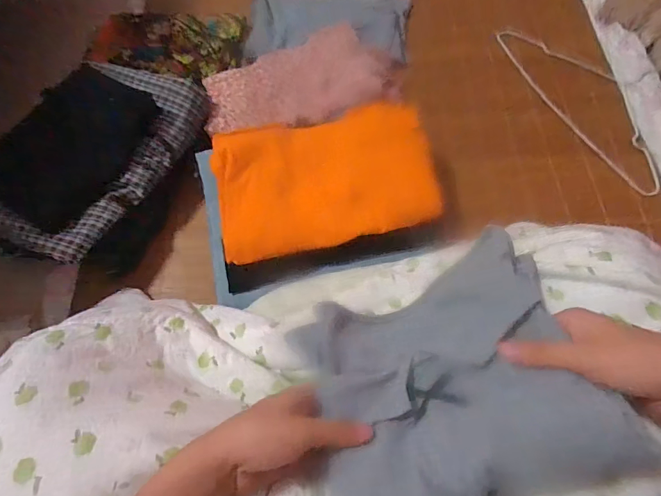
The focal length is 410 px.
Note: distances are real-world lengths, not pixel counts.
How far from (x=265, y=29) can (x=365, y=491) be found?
2.475 feet

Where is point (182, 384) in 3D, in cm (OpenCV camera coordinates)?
(-14.3, 13.2, 40.2)

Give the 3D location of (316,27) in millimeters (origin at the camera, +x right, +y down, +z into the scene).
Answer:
(-25, -393, 740)

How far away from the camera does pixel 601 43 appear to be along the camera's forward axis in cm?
74.7

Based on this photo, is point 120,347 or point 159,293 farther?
point 159,293

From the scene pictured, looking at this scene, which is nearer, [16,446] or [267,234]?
[16,446]

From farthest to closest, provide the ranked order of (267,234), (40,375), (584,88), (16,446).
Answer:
(584,88) > (267,234) > (40,375) > (16,446)

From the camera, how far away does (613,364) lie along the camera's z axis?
0.278 meters

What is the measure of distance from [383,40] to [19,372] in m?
0.713

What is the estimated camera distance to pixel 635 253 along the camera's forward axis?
1.252ft

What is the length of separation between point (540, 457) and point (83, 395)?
0.359m

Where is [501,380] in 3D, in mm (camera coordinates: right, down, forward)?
(133, 104, 324)

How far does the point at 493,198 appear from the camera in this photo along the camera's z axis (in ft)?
2.103

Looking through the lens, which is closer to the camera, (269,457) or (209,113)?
(269,457)

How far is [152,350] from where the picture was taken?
42.5 centimetres

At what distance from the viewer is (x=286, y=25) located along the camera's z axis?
75.5cm

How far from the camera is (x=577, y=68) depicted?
0.737 m

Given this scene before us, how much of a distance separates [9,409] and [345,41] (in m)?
0.678

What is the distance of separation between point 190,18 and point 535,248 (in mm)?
752

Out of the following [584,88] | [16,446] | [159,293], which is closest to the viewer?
[16,446]

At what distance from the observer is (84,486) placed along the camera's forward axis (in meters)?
0.297

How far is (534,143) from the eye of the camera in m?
0.662

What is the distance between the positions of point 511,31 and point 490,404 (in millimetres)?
758
